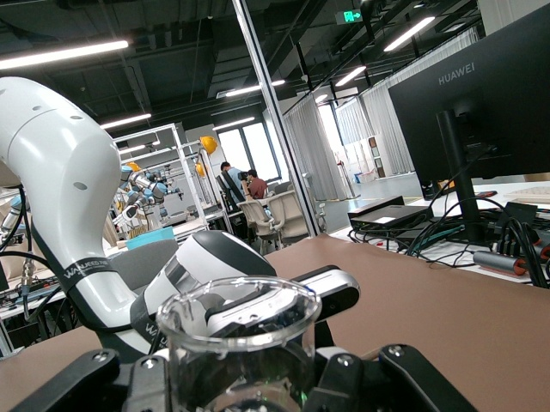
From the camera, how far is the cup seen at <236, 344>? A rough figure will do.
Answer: About 9 cm.
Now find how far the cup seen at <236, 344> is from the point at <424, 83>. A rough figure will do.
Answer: About 98 cm.
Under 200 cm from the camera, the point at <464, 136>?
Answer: Yes.
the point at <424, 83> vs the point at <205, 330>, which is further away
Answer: The point at <424, 83>.
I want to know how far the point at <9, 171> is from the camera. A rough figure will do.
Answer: About 47 cm.
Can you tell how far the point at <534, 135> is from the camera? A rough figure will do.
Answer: About 68 cm.
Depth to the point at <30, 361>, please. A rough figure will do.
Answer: About 95 cm.
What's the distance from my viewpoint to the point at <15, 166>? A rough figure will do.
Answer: About 41 cm.
